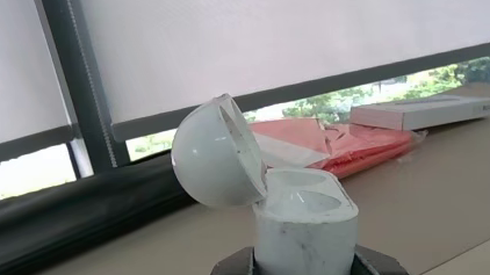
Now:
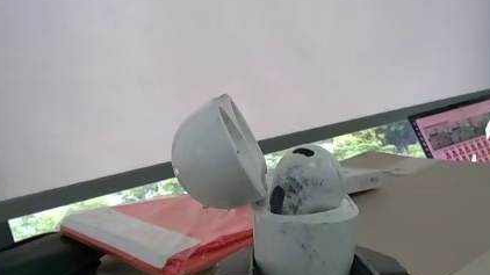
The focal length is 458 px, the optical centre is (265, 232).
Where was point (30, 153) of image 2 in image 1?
[148, 77]
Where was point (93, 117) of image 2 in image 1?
[204, 43]
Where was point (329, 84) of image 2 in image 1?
[432, 11]
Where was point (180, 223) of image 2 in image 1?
[304, 140]
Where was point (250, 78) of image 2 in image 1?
[353, 4]
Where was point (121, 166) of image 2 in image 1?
[227, 92]
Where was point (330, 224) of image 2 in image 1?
moved
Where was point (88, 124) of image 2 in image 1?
[199, 50]
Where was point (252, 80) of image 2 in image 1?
[355, 7]
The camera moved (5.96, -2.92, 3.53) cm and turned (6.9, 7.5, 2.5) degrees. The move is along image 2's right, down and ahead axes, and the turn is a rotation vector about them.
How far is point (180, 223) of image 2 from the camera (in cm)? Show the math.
Same point in image 1: (304, 140)
Lens distortion: small
Without the rotation = (304, 140) rotated by (-6.9, -7.5, -2.5) degrees = (241, 196)
Shift in x = 241 - 180 = 61 px
Pixels from centre = 241 - 265 = -24 px
Depth = (focal length * move right - pixels from centre * move ahead) / shift = (458 * 5.96 - (-24) * 3.53) / 61 = (2729.68 - (-84.72)) / 61 = 2814.4 / 61 = 46.1 cm
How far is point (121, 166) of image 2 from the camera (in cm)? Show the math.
Same point in image 1: (227, 92)
Lens distortion: small
Without the rotation = (227, 92) rotated by (-6.9, -7.5, -2.5) degrees = (163, 151)
Shift in x = 163 - 121 = 42 px
Pixels from centre = 163 - 265 = -102 px
Depth = (focal length * move right - pixels from centre * move ahead) / shift = (458 * 5.96 - (-102) * 3.53) / 42 = (2729.68 - (-360.06)) / 42 = 3089.74 / 42 = 73.6 cm
